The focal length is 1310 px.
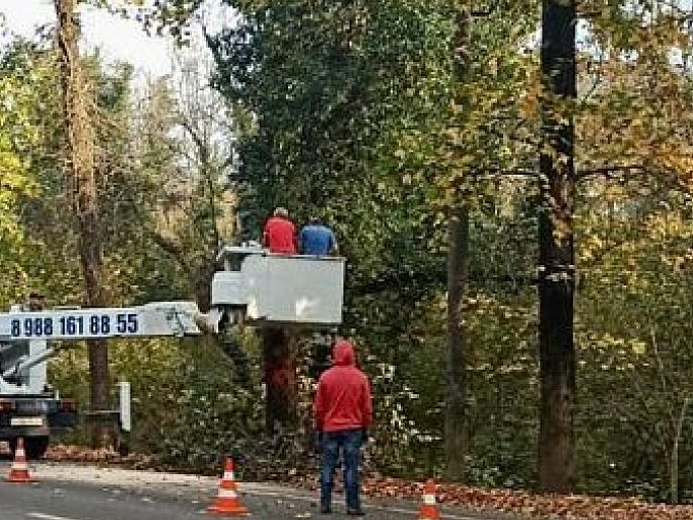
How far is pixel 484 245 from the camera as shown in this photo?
2252cm

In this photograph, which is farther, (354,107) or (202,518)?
(354,107)

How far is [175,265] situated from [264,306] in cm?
1931

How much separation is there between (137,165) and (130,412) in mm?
10761

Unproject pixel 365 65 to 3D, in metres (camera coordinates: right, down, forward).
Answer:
(0.29, -2.97, 20.05)

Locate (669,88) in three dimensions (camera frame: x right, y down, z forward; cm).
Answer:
(401, -212, 1643)

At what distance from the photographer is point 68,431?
24341 millimetres

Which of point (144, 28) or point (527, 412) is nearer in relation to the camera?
point (144, 28)

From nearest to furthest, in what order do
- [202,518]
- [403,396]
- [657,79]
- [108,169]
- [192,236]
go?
[202,518] → [657,79] → [403,396] → [108,169] → [192,236]

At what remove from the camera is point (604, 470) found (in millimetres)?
22848

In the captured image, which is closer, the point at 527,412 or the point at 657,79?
the point at 657,79

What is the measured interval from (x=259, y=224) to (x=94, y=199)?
5017 mm

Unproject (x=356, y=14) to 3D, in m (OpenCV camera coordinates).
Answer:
(0.15, -3.74, 20.01)

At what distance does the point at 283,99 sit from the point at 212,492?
698cm

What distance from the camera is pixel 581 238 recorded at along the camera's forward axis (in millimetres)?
17965

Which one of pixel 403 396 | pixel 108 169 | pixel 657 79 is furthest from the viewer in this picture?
pixel 108 169

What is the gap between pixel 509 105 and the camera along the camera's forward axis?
54.8 feet

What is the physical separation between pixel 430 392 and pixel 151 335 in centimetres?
827

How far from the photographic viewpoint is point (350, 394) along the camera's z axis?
547 inches

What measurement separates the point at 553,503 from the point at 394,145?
6.45 metres

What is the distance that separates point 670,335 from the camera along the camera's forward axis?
840 inches

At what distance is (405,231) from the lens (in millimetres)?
21983

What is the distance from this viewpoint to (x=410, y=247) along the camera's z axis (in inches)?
889
